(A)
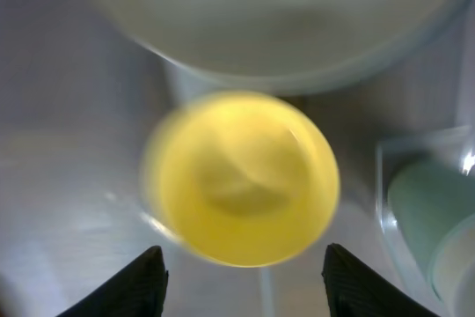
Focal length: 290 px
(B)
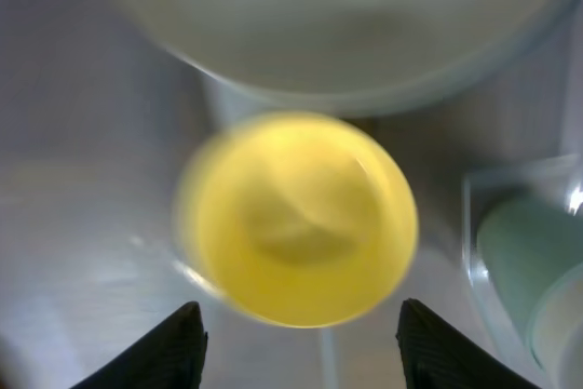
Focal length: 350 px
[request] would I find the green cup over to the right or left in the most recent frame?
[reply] Right
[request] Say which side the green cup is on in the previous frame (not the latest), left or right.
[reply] Right
